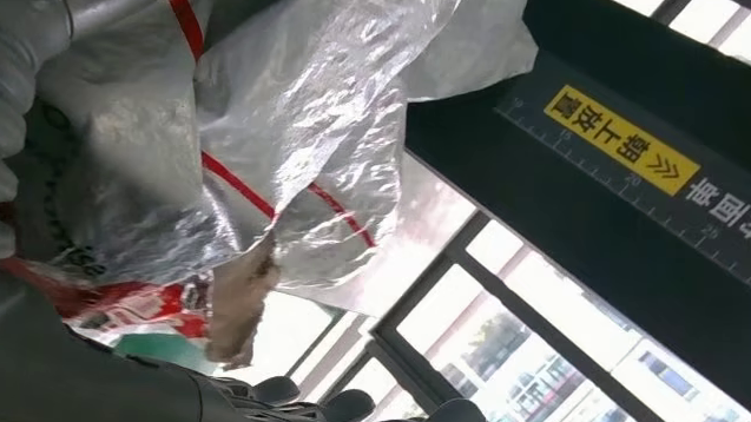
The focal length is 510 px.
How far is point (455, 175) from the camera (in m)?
0.32
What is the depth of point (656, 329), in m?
0.27
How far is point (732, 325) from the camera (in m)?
0.25
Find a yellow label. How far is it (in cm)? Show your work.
Location: (631, 146)
Endpoints: (554, 98), (687, 181)
Span in pixels = sqrt((687 - 554)^2 + (181 - 98)^2) = 157 px
Actual span: about 8.6 cm
Depth = focal length * actual span / span in pixels = 510 * 8.6 / 157 = 27.9 cm
